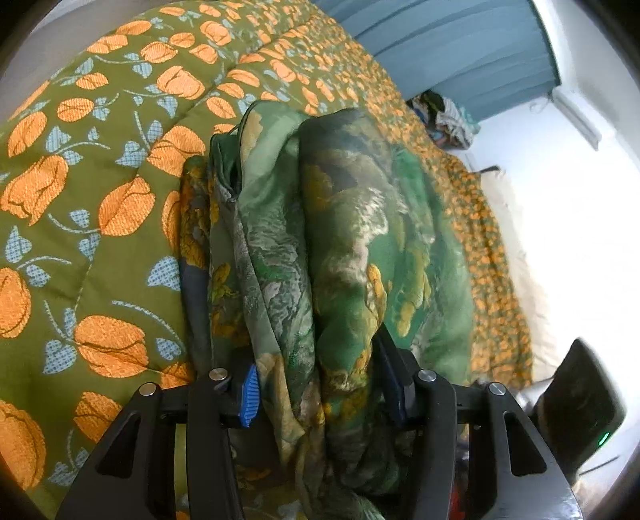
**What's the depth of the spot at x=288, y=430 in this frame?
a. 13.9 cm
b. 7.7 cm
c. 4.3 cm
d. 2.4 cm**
b

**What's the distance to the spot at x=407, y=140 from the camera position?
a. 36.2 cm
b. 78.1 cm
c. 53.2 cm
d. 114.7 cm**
b

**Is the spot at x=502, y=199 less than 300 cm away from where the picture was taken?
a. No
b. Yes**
b

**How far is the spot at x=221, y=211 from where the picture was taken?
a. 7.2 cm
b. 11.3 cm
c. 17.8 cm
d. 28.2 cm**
b

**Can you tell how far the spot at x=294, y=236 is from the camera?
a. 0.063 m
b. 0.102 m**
b

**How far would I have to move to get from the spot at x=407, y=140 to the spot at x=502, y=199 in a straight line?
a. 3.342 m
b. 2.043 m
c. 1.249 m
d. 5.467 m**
c

